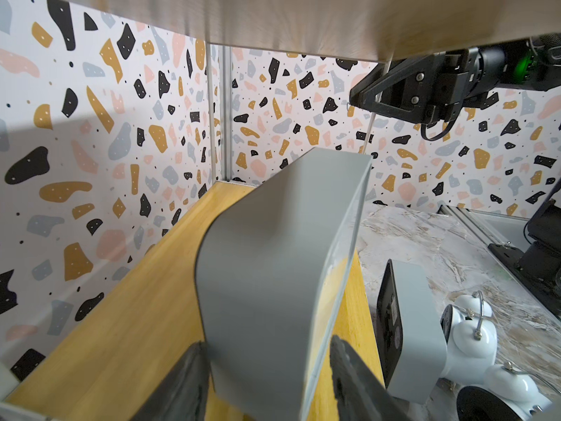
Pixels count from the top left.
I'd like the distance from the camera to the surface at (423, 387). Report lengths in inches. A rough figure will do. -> 10
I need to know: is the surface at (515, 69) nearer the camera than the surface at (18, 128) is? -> no
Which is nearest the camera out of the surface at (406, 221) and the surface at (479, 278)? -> surface at (479, 278)
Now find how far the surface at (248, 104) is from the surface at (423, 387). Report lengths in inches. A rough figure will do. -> 28
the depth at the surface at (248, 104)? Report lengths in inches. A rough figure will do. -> 28
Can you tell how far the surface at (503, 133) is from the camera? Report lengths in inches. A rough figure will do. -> 27
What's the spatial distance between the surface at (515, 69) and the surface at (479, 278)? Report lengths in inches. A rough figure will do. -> 15
